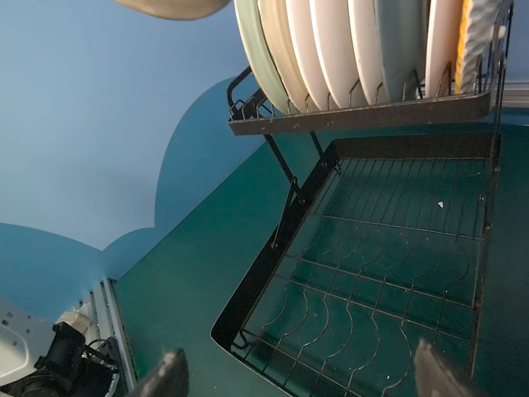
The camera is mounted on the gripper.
Question: What's the depth of the white plate at [330, 15] in this frame (cm)?
Answer: 18.4cm

Question: Determine the vertical component, in the gripper camera image, of the white plate at [330, 15]'s offset from the gripper's pointing line. Report lengths in cm.
Answer: up 11.8cm

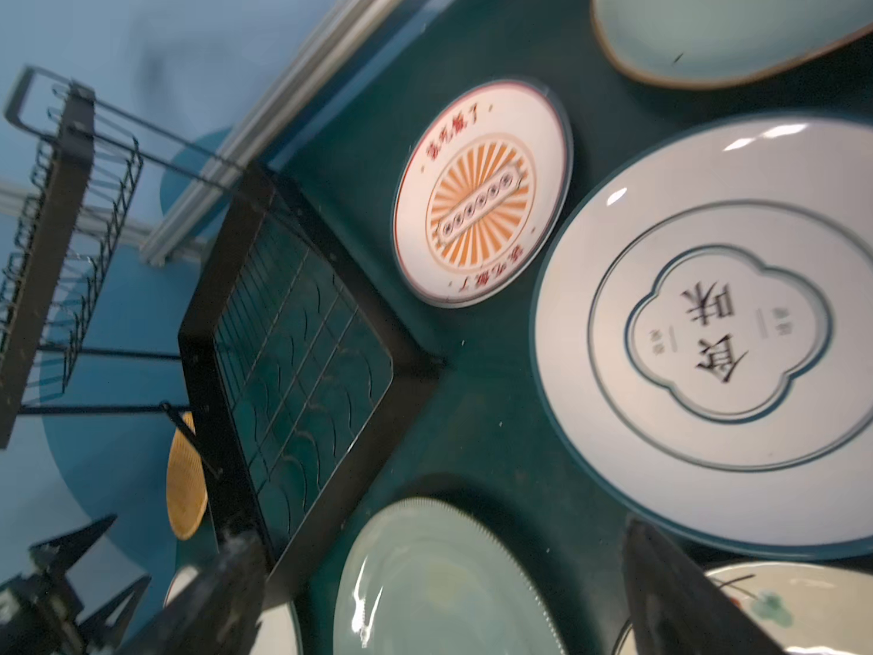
Question: What's the depth of the white plate at [764, 321] in this frame (cm)?
Answer: 20.1cm

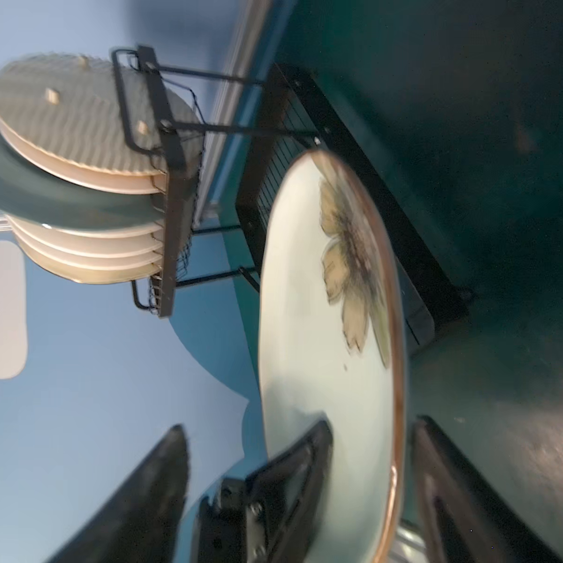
Question: What's the depth of the white plate at [124, 247] in this frame (cm)?
Answer: 32.5cm

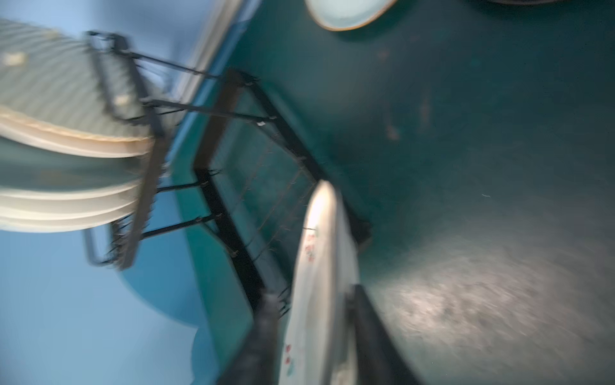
Question: What's the depth of the white plate at [338, 15] in this frame (cm)?
Answer: 33.1cm

